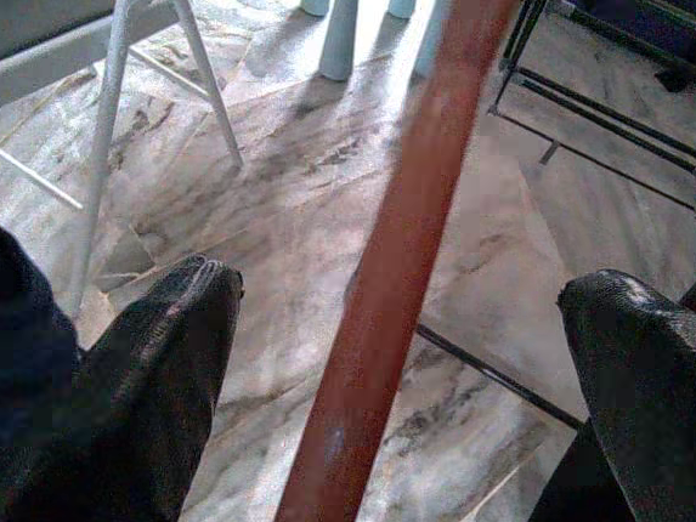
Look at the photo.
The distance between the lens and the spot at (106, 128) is 0.623 meters.
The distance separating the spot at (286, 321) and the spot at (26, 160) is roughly 0.559 meters.
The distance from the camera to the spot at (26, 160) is 0.911 meters.
